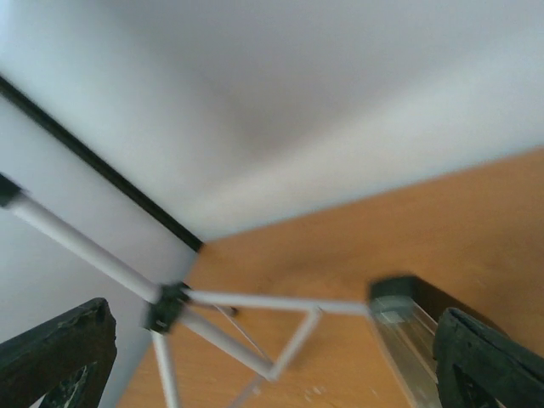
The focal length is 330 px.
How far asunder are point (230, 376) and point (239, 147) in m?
0.434

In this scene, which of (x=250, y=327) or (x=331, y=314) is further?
(x=250, y=327)

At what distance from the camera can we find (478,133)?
1.636 ft

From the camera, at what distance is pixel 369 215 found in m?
0.617

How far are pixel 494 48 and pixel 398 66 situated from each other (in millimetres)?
114

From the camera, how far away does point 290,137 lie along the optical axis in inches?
24.69

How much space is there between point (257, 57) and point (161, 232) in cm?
66.1

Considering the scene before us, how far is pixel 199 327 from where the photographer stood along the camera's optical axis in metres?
0.389

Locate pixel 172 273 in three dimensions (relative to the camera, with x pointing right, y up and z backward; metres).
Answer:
(-0.299, -0.215, -1.006)

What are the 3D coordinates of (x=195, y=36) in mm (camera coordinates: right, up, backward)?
(-124, 272, -541)

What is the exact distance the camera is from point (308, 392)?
1.493ft

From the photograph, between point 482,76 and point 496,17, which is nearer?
point 496,17

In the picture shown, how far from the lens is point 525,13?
0.380 meters

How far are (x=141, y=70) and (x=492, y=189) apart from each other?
637 mm

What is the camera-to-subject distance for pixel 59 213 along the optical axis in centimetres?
83.3

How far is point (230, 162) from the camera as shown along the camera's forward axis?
2.420 feet

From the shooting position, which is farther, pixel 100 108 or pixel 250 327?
pixel 100 108

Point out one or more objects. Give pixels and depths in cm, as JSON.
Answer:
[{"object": "metronome", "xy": [408, 323], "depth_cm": 22.9}, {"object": "hub", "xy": [163, 308], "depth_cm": 35.7}]
